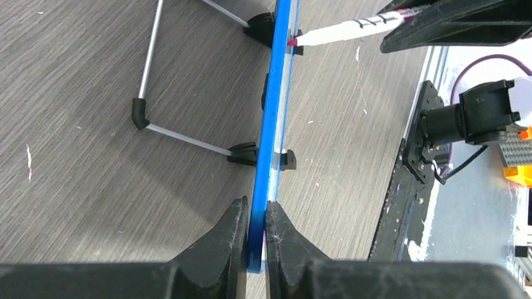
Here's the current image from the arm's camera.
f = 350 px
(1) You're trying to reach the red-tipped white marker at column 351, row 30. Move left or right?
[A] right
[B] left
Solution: A
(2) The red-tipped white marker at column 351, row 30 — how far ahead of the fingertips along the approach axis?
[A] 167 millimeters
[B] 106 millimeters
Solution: B
